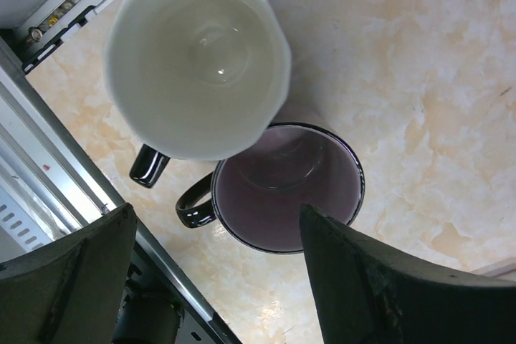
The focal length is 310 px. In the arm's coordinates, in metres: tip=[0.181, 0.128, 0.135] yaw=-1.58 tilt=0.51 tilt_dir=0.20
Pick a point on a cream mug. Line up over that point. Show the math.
Cream mug: at (198, 51)
Going straight down, the gripper lands at: (224, 180)
Gap right in the image ~ -0.030 m
Gap up in the image ~ 0.072 m
Image right, in the arm's axes = (cos(yaw), sin(yaw)) = (cos(-1.58), sin(-1.58)) = (-0.009, -1.000)
Image up, in the arm's axes = (-sin(yaw), cos(yaw)) = (1.000, -0.009)
Move = gap right * image right + gap up * image up = -0.030 * (-0.009, -1.000) + 0.072 * (1.000, -0.009) = (0.072, 0.029) m
Target = tip + move = (0.181, 0.128) + (0.072, 0.029) = (0.253, 0.157) m
Length of the move = sqrt(0.072**2 + 0.029**2) = 0.078 m
Lined up already (within 0.02 m)? 0.078 >= 0.02, so no
